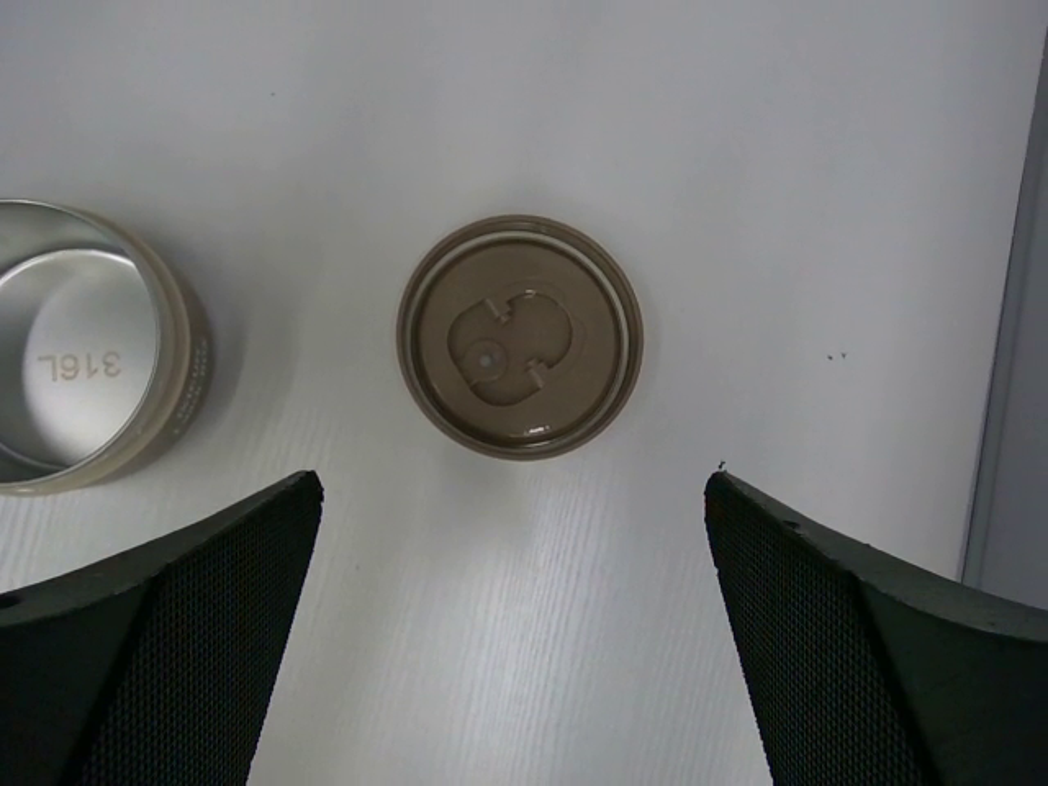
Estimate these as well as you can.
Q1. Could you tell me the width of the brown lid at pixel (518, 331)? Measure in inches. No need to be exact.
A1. 5

